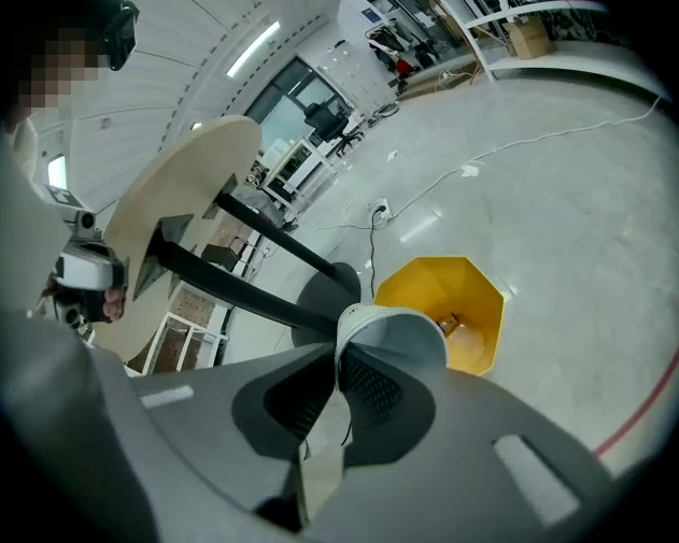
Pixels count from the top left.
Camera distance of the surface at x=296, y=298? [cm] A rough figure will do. 117 cm
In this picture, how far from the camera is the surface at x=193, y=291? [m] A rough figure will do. 2.55 m
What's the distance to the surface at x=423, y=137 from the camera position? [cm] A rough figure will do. 100 cm
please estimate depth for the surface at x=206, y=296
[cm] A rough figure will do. 267 cm
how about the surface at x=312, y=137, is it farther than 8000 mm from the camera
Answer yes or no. no
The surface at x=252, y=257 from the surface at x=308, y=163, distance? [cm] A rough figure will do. 299 cm
